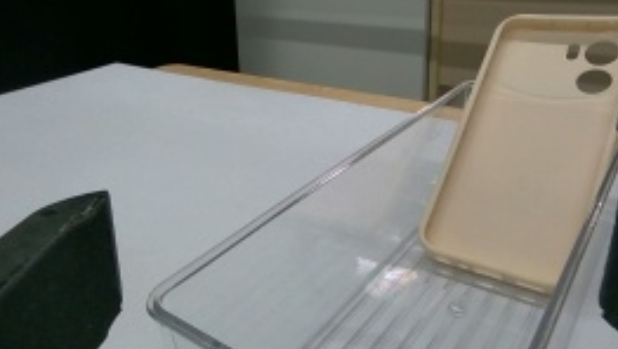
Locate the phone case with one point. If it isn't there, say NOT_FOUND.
(531, 156)
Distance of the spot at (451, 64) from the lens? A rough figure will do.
approx. 1536 mm
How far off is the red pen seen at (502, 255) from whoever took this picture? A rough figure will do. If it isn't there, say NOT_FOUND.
NOT_FOUND
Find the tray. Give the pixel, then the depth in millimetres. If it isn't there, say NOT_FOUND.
(310, 248), 209 mm
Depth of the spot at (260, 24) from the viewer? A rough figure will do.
approx. 1867 mm
